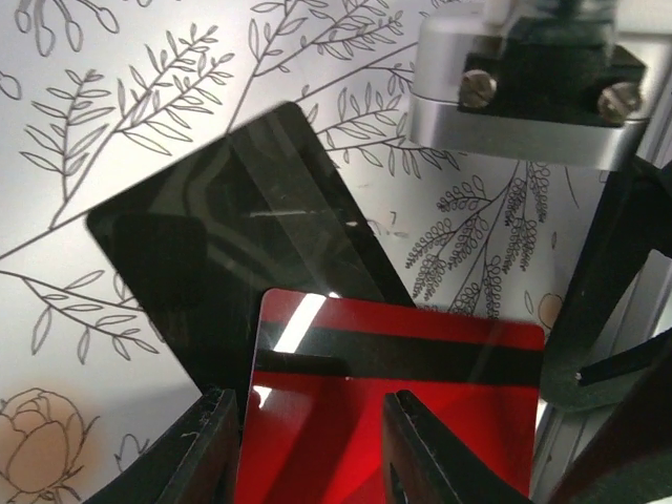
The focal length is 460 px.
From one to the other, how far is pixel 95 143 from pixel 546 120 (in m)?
0.083

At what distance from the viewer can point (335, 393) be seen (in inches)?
4.17

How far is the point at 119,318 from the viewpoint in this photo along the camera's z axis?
89 millimetres

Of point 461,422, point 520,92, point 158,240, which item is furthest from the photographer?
point 461,422

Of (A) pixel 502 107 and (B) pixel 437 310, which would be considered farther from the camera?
(B) pixel 437 310

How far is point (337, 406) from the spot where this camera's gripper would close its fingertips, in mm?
12

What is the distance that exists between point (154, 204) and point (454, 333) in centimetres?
8.0

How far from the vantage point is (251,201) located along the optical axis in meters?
0.101

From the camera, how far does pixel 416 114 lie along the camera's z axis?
83 millimetres

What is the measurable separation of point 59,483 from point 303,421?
0.165 ft

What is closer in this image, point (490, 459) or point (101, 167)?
point (101, 167)

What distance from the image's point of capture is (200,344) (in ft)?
0.312

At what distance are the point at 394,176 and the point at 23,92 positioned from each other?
0.274 feet

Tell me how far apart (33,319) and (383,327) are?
0.248ft

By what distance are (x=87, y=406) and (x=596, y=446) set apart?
4.14 inches

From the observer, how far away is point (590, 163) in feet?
0.248

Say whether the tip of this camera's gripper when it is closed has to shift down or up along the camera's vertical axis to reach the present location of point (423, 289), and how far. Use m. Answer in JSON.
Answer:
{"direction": "up", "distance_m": 0.024}

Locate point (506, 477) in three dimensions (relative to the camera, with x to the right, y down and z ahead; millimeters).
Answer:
(47, 62, 128)

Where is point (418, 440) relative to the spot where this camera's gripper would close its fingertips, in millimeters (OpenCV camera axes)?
(18, -5, -25)

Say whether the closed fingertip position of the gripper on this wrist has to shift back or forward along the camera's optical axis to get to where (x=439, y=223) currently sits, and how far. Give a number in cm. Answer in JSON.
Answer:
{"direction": "forward", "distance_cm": 2.8}

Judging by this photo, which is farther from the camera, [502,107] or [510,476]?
[510,476]

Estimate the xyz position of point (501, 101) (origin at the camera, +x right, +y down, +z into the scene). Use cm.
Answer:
(2.6, -2.4, 7.3)

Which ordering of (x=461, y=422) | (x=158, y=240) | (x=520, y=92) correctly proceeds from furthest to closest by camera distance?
(x=461, y=422) > (x=158, y=240) > (x=520, y=92)

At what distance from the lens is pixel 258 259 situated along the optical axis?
0.101m

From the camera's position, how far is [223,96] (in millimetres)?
99

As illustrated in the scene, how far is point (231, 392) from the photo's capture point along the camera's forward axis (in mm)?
89

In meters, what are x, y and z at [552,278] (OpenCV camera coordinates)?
(0.064, 0.008, 0.140)
